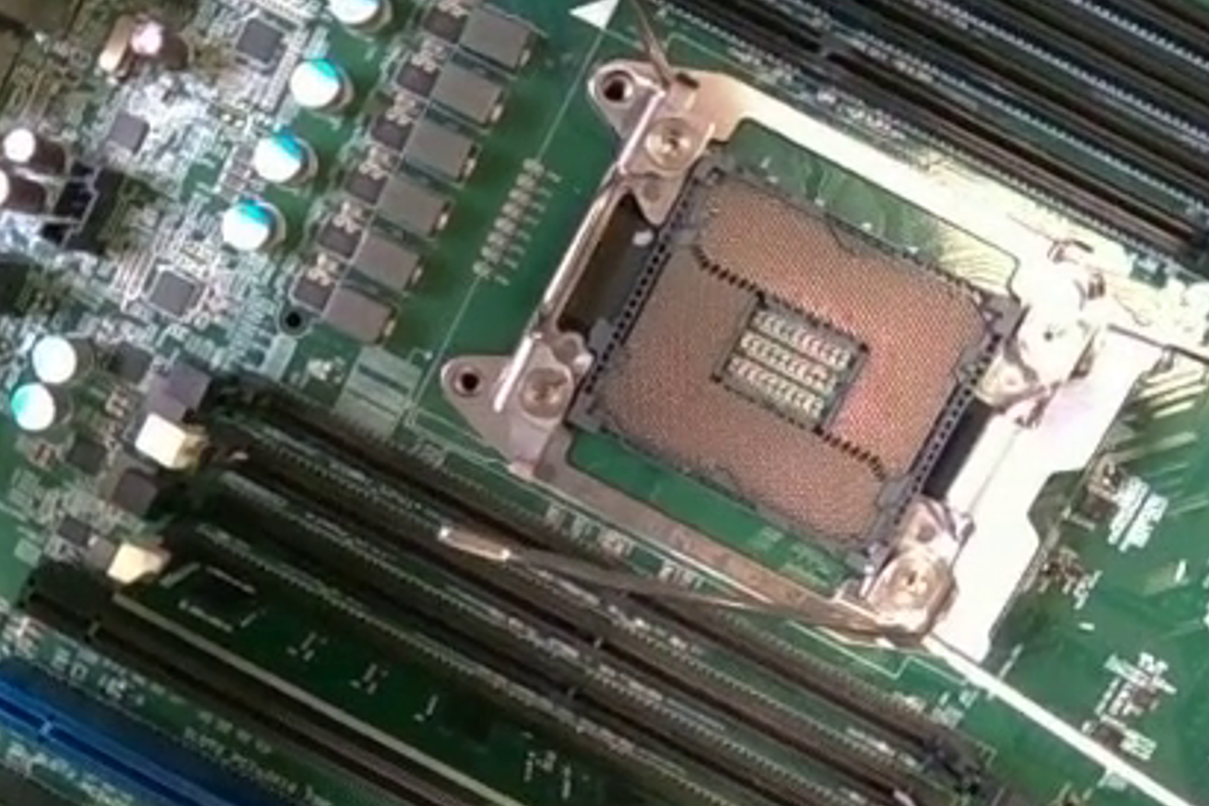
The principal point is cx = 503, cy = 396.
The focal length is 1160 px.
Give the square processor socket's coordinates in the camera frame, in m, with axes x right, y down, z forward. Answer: (0.049, -0.006, 0.199)
